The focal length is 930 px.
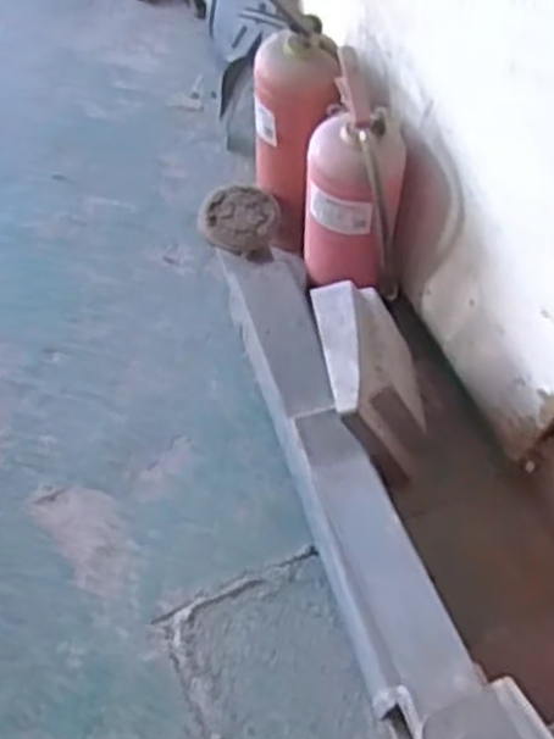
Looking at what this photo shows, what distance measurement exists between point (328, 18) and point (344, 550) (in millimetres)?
758

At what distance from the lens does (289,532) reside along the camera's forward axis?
1.33 m

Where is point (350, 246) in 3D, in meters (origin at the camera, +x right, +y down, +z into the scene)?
(0.110, -0.184, 1.383)

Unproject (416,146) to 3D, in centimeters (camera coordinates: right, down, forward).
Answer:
(19.2, -30.6, 125.8)

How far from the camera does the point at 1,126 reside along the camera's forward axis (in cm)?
172.6

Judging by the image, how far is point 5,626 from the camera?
1.27 meters

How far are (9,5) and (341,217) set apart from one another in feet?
3.70

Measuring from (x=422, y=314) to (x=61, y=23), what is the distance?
3.473 feet

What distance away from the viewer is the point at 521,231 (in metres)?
1.08

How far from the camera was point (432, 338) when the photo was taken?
4.683 feet

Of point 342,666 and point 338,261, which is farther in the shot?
point 338,261

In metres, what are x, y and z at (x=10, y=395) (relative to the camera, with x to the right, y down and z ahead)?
(-0.418, 0.040, 1.450)

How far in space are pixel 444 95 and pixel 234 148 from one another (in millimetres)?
614

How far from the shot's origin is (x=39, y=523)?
1342mm

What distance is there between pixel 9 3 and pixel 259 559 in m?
1.35

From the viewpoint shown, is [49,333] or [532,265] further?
[49,333]

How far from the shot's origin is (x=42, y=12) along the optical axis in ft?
6.31

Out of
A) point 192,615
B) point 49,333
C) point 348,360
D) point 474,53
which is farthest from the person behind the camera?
point 49,333

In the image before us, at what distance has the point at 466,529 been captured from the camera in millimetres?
1358

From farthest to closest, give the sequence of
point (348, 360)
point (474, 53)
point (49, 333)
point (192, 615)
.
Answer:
1. point (49, 333)
2. point (192, 615)
3. point (348, 360)
4. point (474, 53)

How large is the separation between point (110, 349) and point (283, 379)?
317 mm

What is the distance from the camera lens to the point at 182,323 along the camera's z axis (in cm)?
152.6

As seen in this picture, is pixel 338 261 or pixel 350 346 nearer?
pixel 350 346
